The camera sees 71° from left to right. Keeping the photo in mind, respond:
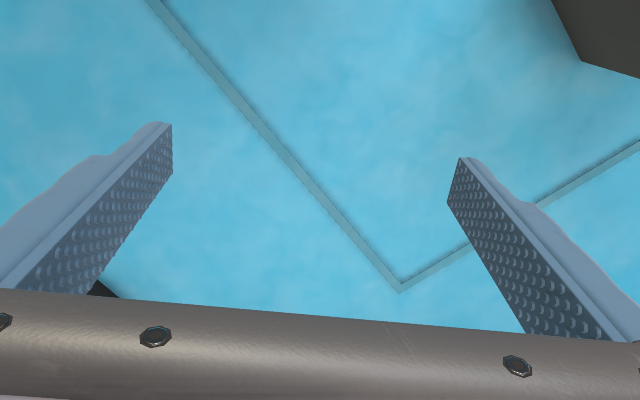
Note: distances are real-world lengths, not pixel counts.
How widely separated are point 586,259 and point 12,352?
0.140 meters

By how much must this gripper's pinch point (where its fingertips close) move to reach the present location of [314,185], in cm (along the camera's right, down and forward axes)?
(-0.2, 0.5, 15.1)

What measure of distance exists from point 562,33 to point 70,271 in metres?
0.335

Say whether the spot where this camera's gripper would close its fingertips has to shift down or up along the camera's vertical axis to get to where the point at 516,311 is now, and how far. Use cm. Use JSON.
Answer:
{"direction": "down", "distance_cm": 5.1}

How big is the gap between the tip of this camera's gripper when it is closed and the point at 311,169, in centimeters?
14.9

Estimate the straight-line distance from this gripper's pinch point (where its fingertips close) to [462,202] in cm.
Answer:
6.7

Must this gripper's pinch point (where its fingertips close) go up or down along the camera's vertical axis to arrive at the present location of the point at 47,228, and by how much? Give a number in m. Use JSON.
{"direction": "down", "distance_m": 0.023}

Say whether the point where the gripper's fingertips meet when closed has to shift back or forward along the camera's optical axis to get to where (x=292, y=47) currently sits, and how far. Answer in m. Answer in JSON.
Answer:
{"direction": "forward", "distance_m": 0.108}

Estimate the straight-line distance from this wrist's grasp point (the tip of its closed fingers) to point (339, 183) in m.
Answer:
0.155

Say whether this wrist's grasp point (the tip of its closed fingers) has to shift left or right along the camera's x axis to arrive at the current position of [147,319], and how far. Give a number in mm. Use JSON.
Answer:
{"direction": "left", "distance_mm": 26}

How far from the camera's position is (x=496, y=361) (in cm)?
7.5

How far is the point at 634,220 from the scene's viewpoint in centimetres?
38.2

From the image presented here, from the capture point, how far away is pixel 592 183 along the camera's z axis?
366 millimetres

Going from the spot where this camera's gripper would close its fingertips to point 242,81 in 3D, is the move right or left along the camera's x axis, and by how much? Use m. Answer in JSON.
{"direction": "left", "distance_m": 0.054}

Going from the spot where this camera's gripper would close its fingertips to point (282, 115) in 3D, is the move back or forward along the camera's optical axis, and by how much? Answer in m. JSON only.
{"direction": "forward", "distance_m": 0.129}

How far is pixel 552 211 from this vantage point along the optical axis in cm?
37.7

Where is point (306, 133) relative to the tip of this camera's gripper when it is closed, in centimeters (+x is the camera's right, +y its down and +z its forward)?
(-0.8, -3.4, 13.6)

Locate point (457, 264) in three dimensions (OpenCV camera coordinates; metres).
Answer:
(0.121, 0.057, 0.398)

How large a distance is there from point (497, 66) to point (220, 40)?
0.197m

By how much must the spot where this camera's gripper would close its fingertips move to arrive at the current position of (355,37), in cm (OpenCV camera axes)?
(2.7, -9.7, 10.6)
